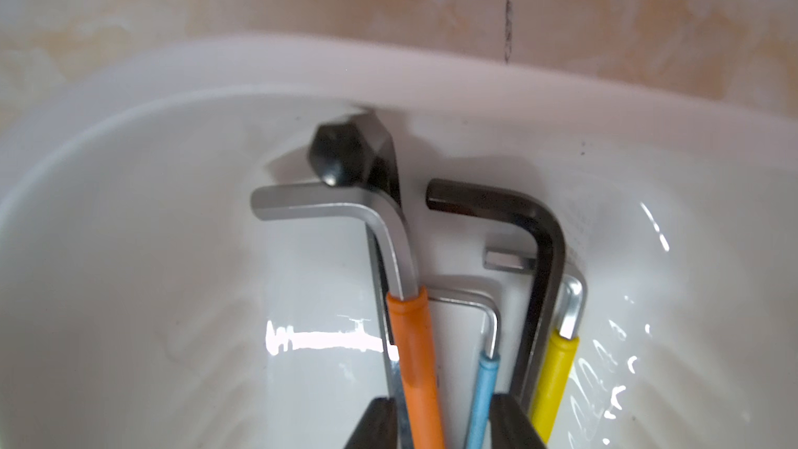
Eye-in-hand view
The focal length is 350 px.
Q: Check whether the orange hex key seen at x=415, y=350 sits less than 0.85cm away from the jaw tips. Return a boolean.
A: False
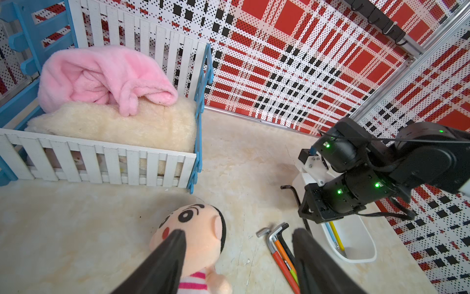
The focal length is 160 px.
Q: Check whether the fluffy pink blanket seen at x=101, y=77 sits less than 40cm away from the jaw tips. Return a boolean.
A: True
